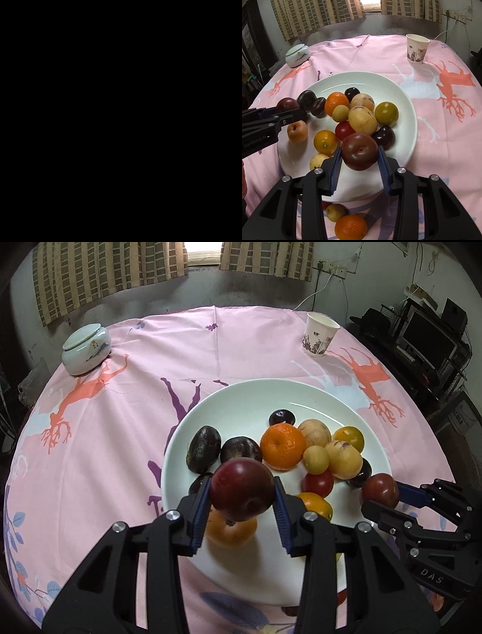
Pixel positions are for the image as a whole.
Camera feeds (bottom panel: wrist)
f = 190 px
From the image, the width of the round dark-red plum at (242, 489) is estimated at 39 mm.
From the pale orange persimmon-like fruit at (232, 530) to the round dark-red plum at (242, 489) it is 60 mm.
In terms of distance to the camera, between the wide white ceramic plate at (241, 393) and the round dark-red plum at (242, 489) the larger belongs to the wide white ceramic plate.
The distance between the lens and the pale orange persimmon-like fruit at (232, 530) is 131 mm.
